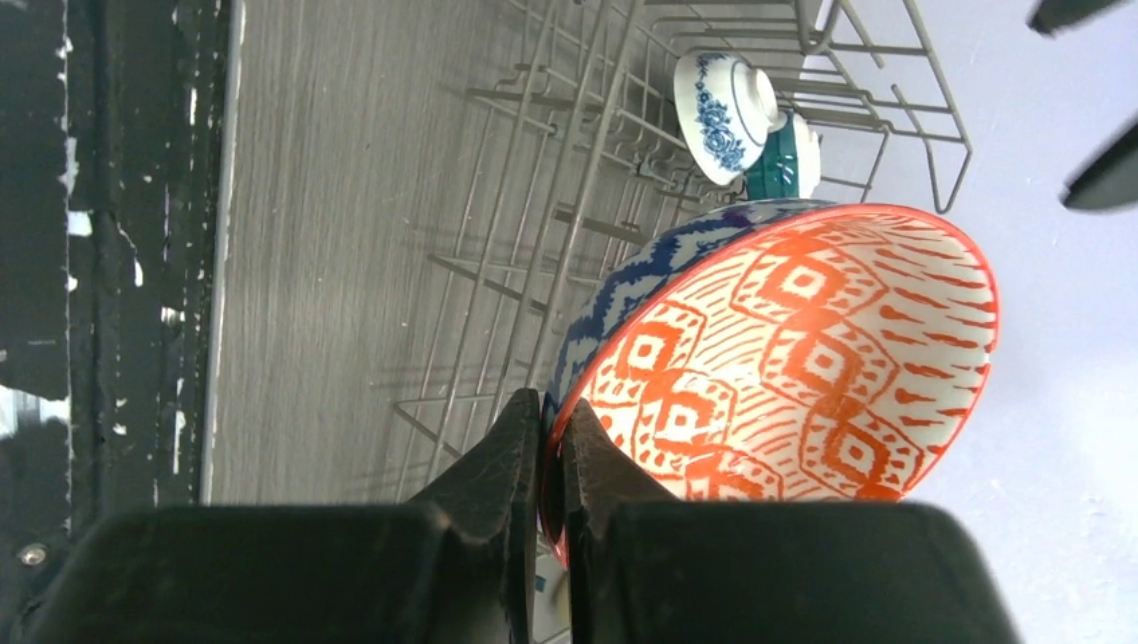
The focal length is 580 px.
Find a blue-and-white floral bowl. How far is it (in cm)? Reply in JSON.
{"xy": [725, 93], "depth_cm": 47.1}
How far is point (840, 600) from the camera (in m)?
0.03
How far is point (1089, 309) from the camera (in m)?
0.63
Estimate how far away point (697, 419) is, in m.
0.19
